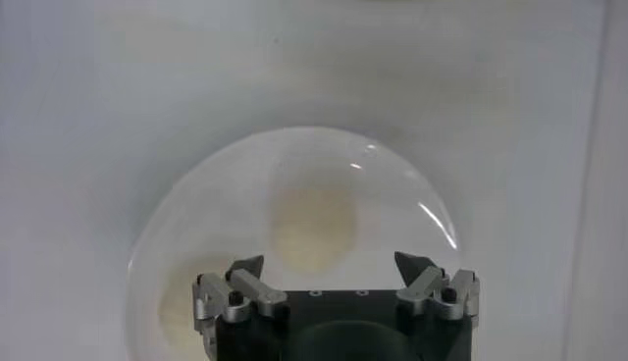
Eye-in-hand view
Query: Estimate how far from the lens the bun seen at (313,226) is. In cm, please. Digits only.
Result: 30.4
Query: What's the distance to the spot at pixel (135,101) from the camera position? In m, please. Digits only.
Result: 0.274
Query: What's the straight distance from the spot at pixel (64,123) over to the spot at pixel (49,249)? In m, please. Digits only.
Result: 0.105
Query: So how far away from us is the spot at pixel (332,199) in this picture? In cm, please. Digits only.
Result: 30.3
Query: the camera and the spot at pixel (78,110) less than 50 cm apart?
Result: yes
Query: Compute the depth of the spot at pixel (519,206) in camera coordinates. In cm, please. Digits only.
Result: 35.5
